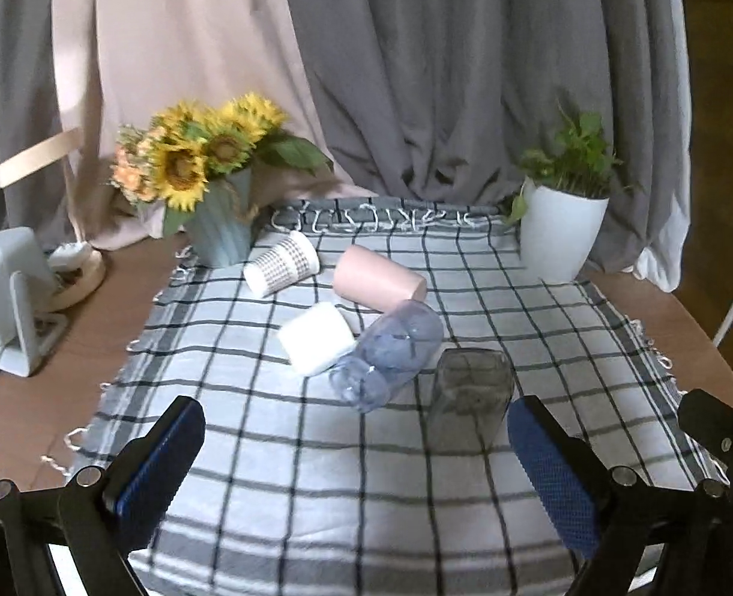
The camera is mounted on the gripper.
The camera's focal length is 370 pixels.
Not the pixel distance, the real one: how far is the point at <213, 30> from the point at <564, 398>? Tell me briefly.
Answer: 751 mm
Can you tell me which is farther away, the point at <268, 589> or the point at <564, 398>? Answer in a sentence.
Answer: The point at <564, 398> is more distant.
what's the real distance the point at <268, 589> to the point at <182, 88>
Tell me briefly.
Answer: About 708 mm apart.
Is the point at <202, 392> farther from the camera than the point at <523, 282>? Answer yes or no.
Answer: no
